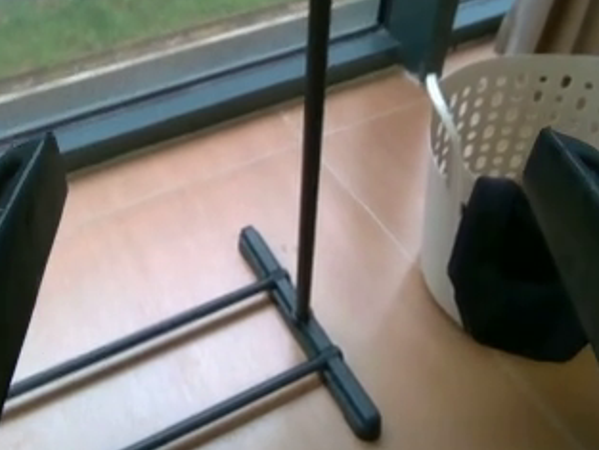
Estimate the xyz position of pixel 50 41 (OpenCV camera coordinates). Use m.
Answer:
(-0.427, -0.316, 1.033)

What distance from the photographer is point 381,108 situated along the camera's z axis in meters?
1.31

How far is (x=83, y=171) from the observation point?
3.716ft

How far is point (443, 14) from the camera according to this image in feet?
4.11

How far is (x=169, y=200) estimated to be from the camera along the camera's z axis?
110.3cm

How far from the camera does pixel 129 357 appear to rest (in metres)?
0.90

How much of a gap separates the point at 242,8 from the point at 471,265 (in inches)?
27.79

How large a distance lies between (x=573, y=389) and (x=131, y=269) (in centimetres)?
67.1

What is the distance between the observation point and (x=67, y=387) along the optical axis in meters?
0.86

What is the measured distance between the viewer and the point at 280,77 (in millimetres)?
1244

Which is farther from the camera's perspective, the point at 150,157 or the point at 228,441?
the point at 150,157

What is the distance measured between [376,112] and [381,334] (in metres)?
0.53

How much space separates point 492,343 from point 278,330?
0.30m

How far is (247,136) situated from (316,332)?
46.1 centimetres

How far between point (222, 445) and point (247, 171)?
51.0 cm

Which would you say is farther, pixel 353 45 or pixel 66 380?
pixel 353 45

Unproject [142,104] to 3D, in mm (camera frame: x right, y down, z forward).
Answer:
(-300, -233, 1176)

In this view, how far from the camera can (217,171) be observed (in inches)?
45.56

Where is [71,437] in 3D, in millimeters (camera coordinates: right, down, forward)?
(-296, 275, 818)

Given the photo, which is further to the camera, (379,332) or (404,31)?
(404,31)

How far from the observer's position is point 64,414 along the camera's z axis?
83.8 centimetres
